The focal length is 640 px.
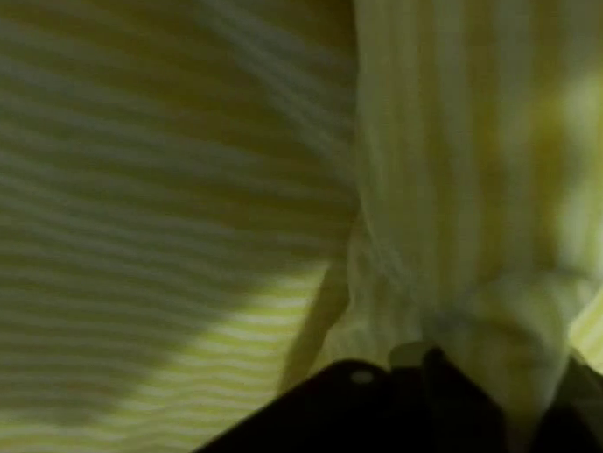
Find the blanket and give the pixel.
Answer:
(478, 135)

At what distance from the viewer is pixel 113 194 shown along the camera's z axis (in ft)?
0.550

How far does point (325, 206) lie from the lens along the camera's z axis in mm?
193

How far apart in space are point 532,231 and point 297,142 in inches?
3.15

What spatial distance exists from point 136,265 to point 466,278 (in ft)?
0.329

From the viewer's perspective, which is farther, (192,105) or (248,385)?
(248,385)

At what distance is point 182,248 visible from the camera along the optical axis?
185 millimetres

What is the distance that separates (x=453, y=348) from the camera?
0.403 feet

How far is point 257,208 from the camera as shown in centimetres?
18.6

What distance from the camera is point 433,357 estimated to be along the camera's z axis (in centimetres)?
12.5

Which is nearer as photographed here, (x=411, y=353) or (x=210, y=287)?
(x=411, y=353)

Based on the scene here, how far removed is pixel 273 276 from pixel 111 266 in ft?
0.154

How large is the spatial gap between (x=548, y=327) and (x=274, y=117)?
3.64 inches

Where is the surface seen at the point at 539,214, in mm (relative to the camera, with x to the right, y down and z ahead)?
(44, -2, 116)

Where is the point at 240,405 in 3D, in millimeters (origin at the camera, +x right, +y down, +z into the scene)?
(-22, 65, 232)

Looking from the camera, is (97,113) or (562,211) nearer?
(562,211)

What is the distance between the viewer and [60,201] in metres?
0.166

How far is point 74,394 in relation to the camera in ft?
0.672
